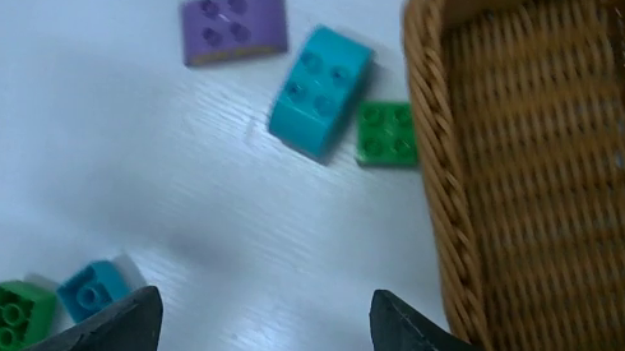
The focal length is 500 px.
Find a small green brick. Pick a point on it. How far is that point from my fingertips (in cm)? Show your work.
Where the fingertips would meet: at (263, 301), depth ≈ 14.9 cm
Small green brick: at (387, 134), depth ≈ 26.2 cm
Forward = object depth − fingertip depth = 26.2 − 14.9 = 11.3 cm
Right of the fingertips ≈ 6.0 cm
Down from the fingertips ≈ -7.3 cm
Distance = √(forward² + right² + down²) = √(11.3² + 6.0² + (-7.3)²) = 14.7 cm
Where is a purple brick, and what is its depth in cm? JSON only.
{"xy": [234, 26], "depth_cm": 27.6}
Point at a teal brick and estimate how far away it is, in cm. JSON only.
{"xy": [320, 89], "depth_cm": 25.2}
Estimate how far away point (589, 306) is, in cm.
25.1
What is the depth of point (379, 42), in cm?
27.9
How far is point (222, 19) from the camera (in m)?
0.28
